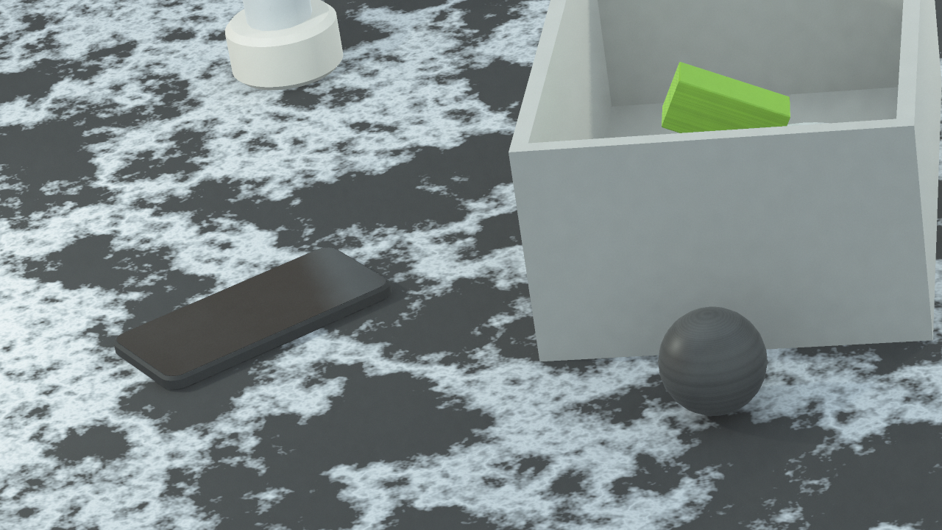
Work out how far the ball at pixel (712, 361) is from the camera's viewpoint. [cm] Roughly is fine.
Roughly 165 centimeters
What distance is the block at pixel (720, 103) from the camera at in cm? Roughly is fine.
Roughly 174 centimeters
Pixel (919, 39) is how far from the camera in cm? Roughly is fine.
Roughly 177 centimeters
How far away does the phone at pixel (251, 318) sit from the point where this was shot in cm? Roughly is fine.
Roughly 183 centimeters
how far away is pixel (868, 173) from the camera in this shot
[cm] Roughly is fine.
Roughly 168 centimeters
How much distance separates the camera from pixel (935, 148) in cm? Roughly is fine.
Roughly 186 centimeters
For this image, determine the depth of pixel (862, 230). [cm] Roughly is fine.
Roughly 170 centimeters
